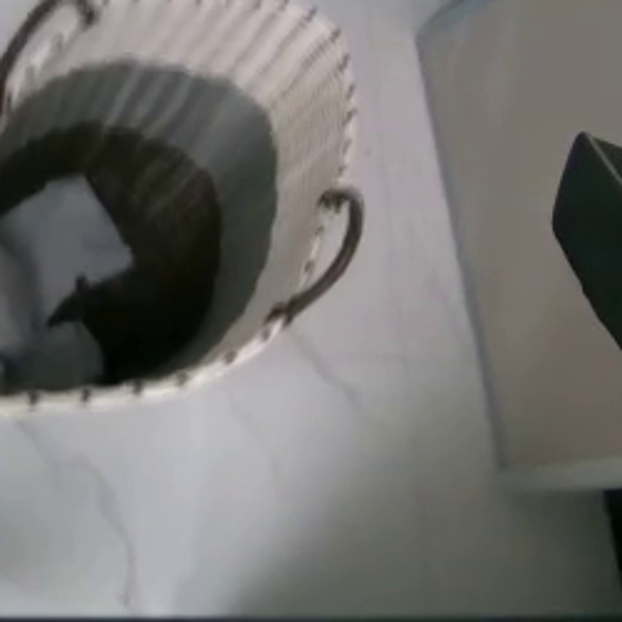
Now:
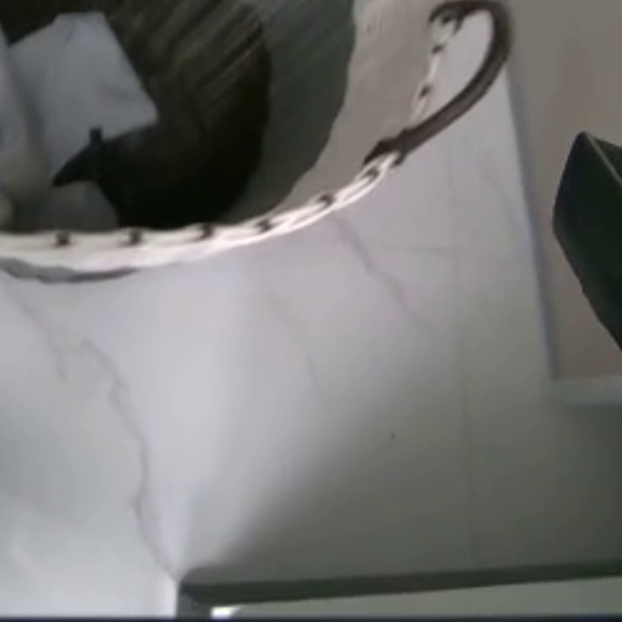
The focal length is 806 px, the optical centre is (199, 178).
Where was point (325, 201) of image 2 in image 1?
[230, 358]
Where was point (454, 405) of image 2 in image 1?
[409, 496]
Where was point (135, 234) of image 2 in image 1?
[88, 392]
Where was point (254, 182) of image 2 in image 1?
[206, 321]
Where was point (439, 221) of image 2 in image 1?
[388, 331]
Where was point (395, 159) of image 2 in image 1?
[284, 322]
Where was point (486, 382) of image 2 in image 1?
[438, 474]
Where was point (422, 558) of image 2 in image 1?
out of view
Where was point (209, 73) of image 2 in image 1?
[175, 222]
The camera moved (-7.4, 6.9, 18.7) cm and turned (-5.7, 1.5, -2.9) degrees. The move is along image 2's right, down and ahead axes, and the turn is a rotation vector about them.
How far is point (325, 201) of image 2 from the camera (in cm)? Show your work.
Same point in image 1: (230, 358)
Lens distortion: small
With the camera's turn undone = (230, 358) rotated by (5.7, -1.5, 2.9) degrees = (202, 276)
Parallax in x = 202 - 325 = -123 px
Pixels from centre = 202 - 199 = 3 px
Depth = (focal length * move right - pixels from centre * move ahead) / parallax = (806 * (-7.4) - 3 * 18.7) / (-123) = (-5964.4 - 56.1) / (-123) = -6020.5 / (-123) = 48.9 cm
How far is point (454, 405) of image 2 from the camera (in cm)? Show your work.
Same point in image 1: (409, 496)
Lens distortion: small
With the camera's turn undone = (409, 496) rotated by (5.7, -1.5, 2.9) degrees = (366, 414)
Parallax in x = 366 - 454 = -88 px
Pixels from centre = 366 - 199 = 167 px
Depth = (focal length * move right - pixels from centre * move ahead) / parallax = (806 * (-7.4) - 167 * 18.7) / (-88) = (-5964.4 - 3122.9) / (-88) = -9087.3 / (-88) = 103.3 cm
